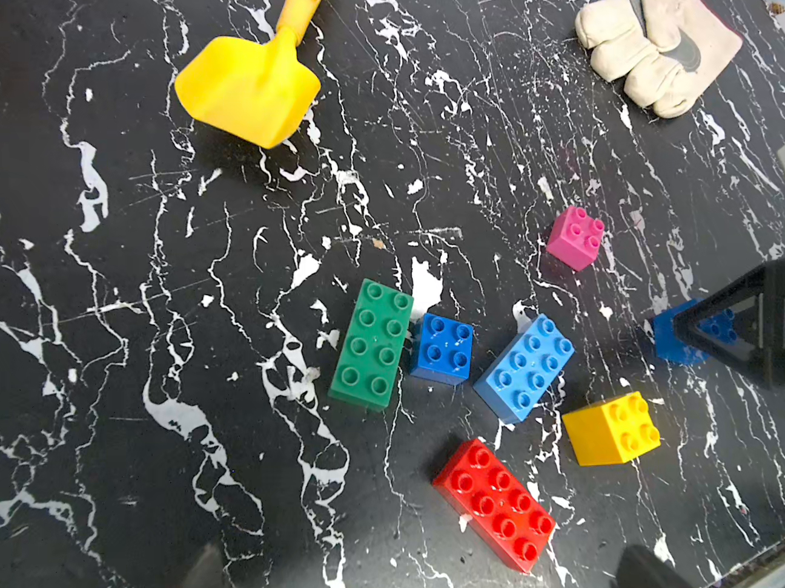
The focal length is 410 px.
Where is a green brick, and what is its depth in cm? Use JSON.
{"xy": [361, 383], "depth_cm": 21.2}
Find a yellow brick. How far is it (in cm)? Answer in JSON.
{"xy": [612, 431], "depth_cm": 23.3}
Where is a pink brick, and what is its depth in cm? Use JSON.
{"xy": [575, 237], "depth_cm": 28.9}
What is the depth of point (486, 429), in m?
0.249
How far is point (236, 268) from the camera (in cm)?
22.8
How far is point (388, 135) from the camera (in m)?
0.290
